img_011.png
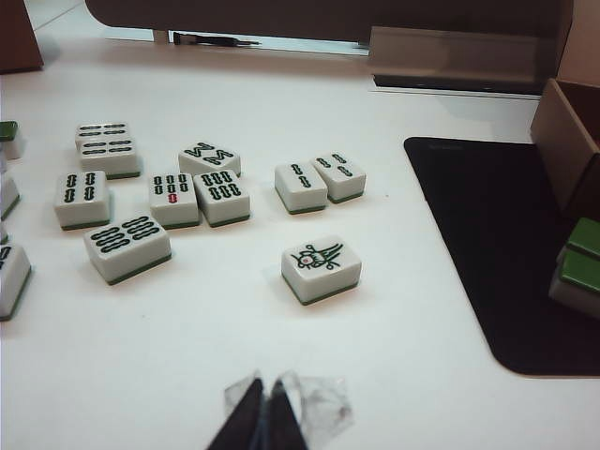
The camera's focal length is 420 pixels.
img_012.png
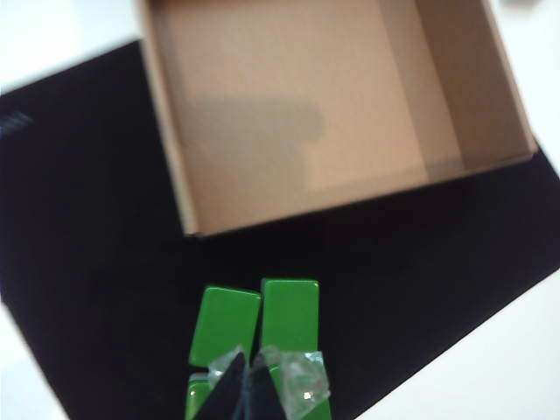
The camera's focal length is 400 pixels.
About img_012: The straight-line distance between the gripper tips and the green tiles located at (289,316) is 13.7 centimeters.
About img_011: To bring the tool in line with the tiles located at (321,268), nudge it right.
